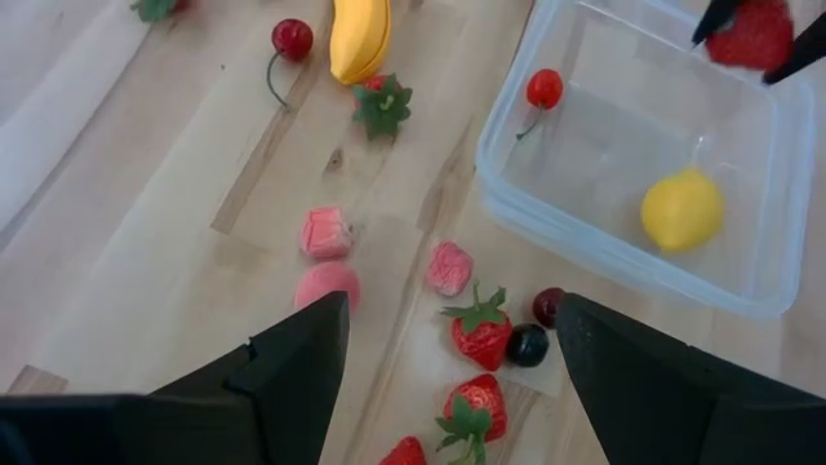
- L/R of the red cherry at (546,301) w.r.t. gripper: Right.
- forward TCP travel left to the strawberry at (483,328): 0.089 m.
- gripper approach distance the pink berry at (452,262): 0.117 m.
- fingertips to the yellow lemon at (684,204): 0.198 m.
- the strawberry at (483,328) sideways correction: 0.024 m right.
